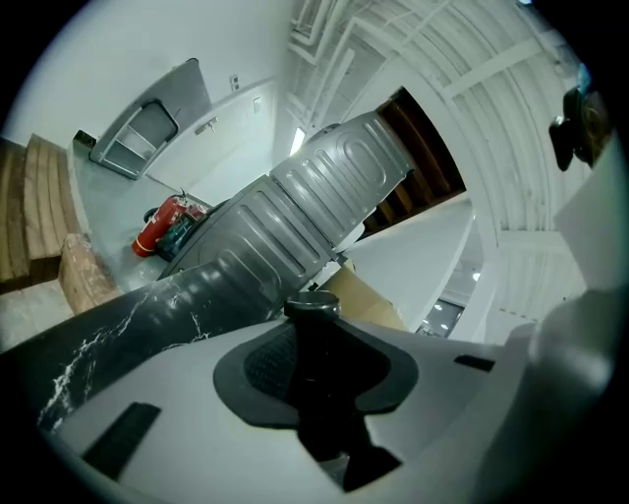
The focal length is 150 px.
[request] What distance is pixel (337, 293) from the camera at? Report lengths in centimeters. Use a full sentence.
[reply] The depth of pixel (337, 293) is 76.4 centimeters.
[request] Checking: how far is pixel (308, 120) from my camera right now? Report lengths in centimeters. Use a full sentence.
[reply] Pixel (308, 120) lies at roughly 195.0 centimeters from the camera.
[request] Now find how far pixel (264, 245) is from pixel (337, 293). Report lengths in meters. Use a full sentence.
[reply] The distance separating pixel (337, 293) and pixel (264, 245) is roughly 0.447 meters.
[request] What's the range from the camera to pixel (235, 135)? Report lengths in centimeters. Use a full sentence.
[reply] Pixel (235, 135) has a depth from the camera of 186.1 centimeters.
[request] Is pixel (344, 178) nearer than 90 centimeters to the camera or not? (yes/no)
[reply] yes
